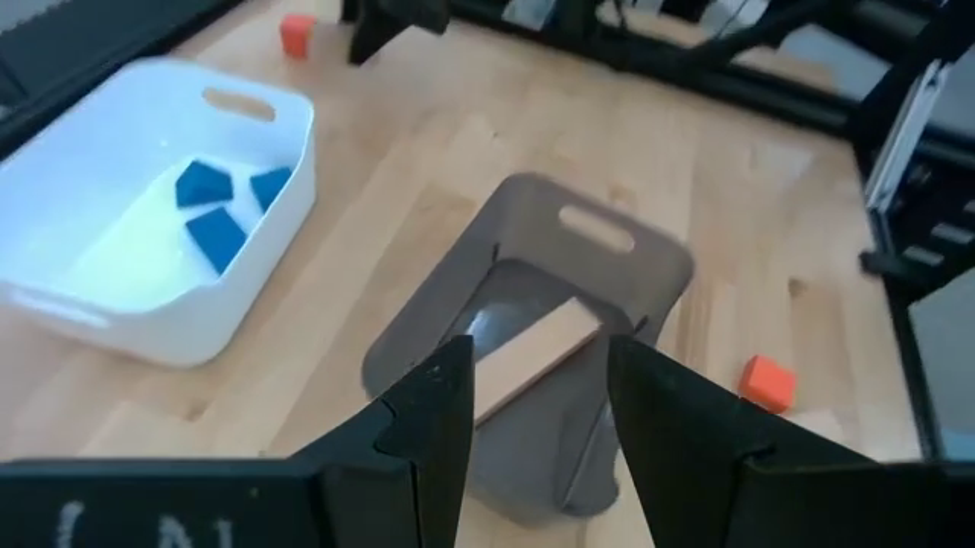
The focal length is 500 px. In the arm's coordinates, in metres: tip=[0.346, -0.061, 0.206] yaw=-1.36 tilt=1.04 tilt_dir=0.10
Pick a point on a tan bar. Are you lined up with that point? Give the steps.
Tan bar: at (533, 353)
Spot straight below the gripper: (440, 547)
Offset right in the image ≈ 0.054 m
Offset up in the image ≈ 0.115 m
Image right, in the arm's axes = (cos(yaw), sin(yaw)) = (cos(-1.36), sin(-1.36)) = (0.209, -0.978)
Image up, in the arm's axes = (-sin(yaw), cos(yaw)) = (0.978, 0.209)
Move = offset right × image right + offset up × image up = 0.054 × (0.209, -0.978) + 0.115 × (0.978, 0.209) = (0.124, -0.029) m
Target = tip + move = (0.346, -0.061) + (0.124, -0.029) = (0.470, -0.090) m
Distance to move = √(0.124² + (-0.029)²) = 0.127 m
Lined up (within 0.02 m)? 0.127 ≥ 0.02, so no
